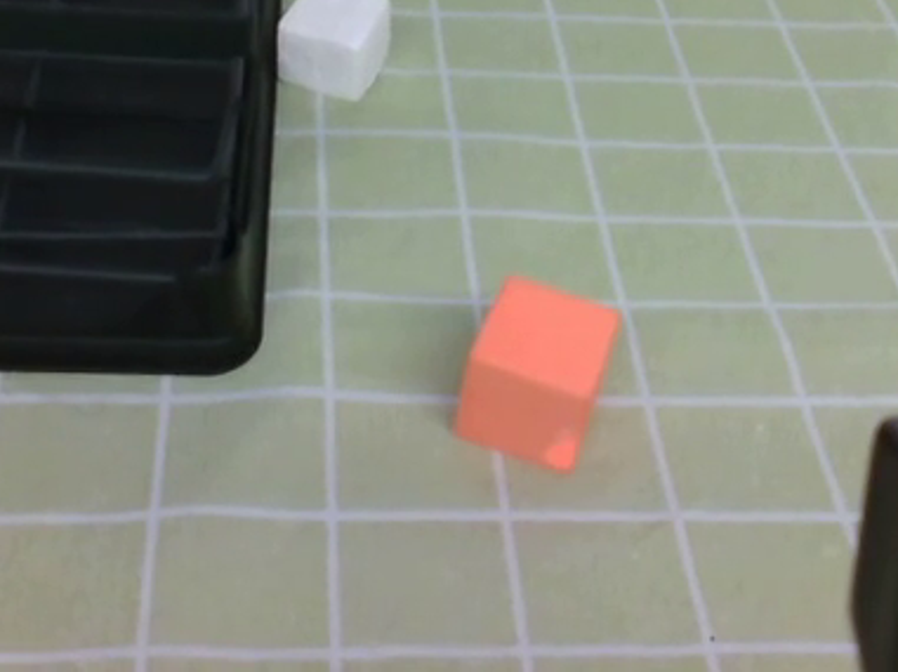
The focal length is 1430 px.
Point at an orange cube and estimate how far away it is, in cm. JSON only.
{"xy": [540, 371], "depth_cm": 38.6}
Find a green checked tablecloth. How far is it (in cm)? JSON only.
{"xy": [786, 83], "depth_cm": 54.0}
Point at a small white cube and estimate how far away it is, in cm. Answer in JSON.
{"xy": [333, 38], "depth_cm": 50.2}
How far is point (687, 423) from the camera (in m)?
0.418
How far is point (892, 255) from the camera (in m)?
0.479
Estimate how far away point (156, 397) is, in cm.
40.2
